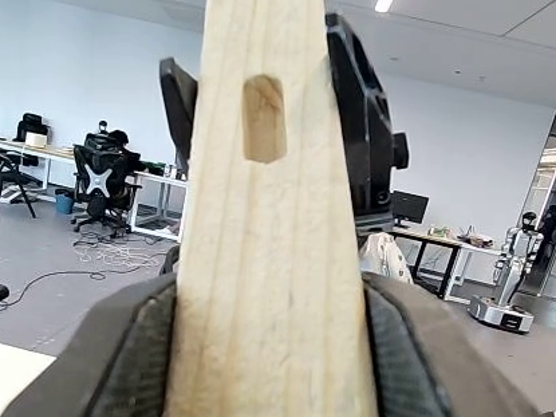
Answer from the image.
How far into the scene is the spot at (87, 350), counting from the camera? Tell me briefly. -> About 2.4 inches from the camera.
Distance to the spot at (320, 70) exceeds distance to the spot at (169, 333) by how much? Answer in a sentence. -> The gap is 1.2 inches.
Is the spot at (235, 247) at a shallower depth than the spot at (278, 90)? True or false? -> True.
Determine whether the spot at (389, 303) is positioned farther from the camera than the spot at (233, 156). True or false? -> False.
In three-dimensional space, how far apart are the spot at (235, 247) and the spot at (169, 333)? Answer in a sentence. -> My estimate is 0.9 inches.
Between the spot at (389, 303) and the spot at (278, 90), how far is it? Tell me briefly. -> roughly 2.5 inches
